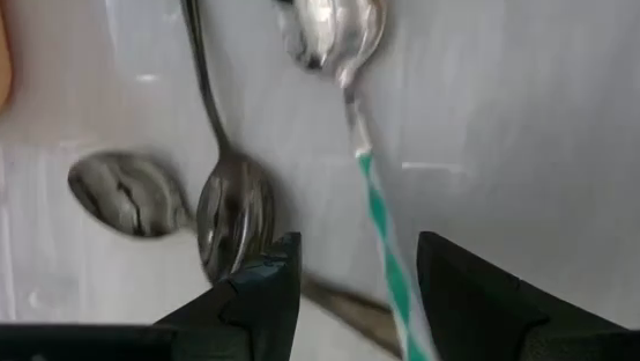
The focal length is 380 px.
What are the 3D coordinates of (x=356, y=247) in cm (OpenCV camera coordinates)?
(1.3, 2.4, 13.3)

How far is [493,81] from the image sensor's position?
0.110 metres

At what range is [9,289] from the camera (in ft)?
0.781

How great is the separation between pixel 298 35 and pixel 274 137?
1.53 inches

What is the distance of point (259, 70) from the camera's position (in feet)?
0.470

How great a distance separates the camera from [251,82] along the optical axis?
0.145 metres

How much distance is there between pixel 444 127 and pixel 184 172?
0.362ft

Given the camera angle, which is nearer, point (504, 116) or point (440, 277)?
point (440, 277)

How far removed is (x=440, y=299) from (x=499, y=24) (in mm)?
79

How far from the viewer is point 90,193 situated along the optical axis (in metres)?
0.165

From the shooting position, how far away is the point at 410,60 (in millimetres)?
119

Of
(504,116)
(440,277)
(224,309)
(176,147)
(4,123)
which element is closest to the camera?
(224,309)

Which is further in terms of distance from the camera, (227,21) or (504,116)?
(227,21)

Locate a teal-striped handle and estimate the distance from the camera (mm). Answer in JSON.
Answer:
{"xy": [379, 213], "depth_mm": 128}

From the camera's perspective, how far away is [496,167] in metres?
0.111

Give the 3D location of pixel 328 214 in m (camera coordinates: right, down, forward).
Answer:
(0.003, 0.012, 0.137)

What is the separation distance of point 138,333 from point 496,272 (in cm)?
6.9

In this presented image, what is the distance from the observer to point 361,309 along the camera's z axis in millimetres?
132
